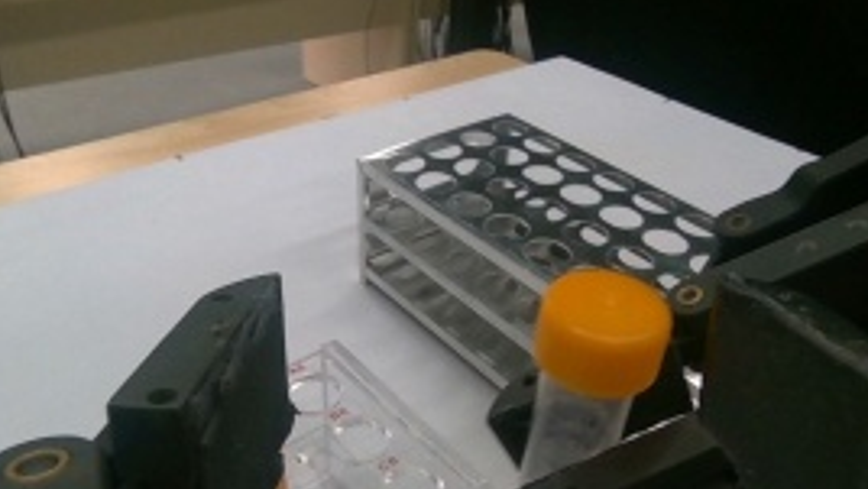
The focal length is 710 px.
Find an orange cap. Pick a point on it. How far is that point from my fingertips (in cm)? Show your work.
Where the fingertips would meet: at (487, 327), depth: about 11.2 cm
Orange cap: at (604, 335), depth: about 10.7 cm
Ahead = object depth - fingertip depth = 10.7 - 11.2 = -0.5 cm
Right of the fingertips: about 1.7 cm
Down from the fingertips: about 0.1 cm
Total distance = sqrt(ahead^2 + right^2 + down^2) = sqrt((-0.5)^2 + 1.7^2 + 0.1^2) = 1.8 cm
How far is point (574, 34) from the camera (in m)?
1.465
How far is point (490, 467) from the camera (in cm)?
28.7
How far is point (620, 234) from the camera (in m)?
0.293
